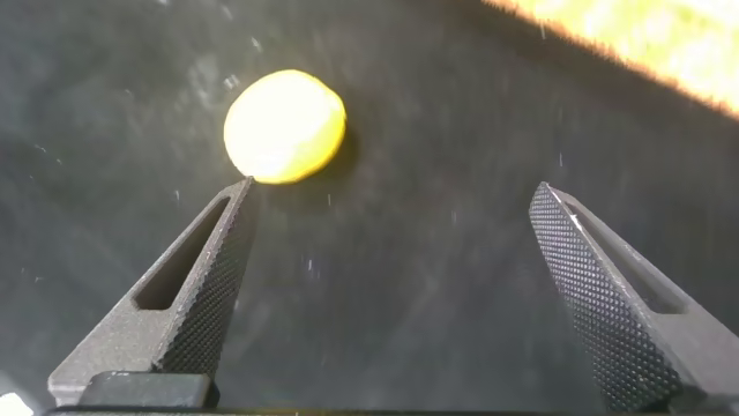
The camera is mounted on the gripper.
| the yellow lemon width | 7.9 cm |
